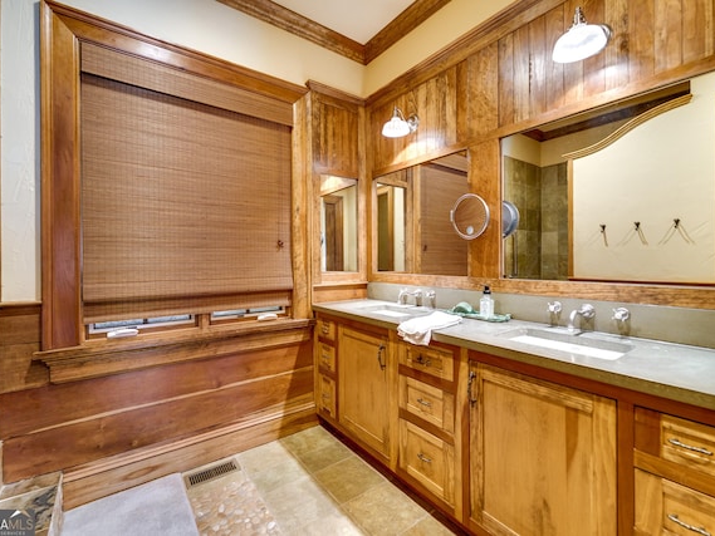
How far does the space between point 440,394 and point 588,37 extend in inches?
66.8

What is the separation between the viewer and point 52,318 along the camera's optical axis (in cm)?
168

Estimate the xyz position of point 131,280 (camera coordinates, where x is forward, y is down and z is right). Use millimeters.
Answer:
(1853, 69, -1266)

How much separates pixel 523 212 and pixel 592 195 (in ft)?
1.08

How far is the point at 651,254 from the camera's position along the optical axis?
1449 mm

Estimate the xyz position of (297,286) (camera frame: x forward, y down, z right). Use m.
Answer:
(2.50, 0.14, -0.46)

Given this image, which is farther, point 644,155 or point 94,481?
point 94,481

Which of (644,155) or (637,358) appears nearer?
(637,358)

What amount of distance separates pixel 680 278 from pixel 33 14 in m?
3.22

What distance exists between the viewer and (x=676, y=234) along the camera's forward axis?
138 cm

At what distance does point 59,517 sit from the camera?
157cm

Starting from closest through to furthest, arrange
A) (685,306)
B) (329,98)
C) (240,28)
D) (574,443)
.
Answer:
(574,443) → (685,306) → (240,28) → (329,98)

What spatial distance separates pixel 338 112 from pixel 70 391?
2.56 meters

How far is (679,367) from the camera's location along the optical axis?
3.41 ft

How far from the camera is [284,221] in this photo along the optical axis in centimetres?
245

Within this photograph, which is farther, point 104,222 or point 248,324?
point 248,324

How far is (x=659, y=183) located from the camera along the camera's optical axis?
1.43m

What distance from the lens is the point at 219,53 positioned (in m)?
2.16

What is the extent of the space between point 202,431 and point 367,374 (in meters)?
1.13

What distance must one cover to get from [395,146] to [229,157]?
1253mm

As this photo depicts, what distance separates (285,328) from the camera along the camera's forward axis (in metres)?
2.43

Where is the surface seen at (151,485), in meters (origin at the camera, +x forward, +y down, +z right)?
(1.88, 1.23, -1.17)

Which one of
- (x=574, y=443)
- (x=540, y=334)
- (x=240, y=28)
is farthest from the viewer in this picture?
(x=240, y=28)
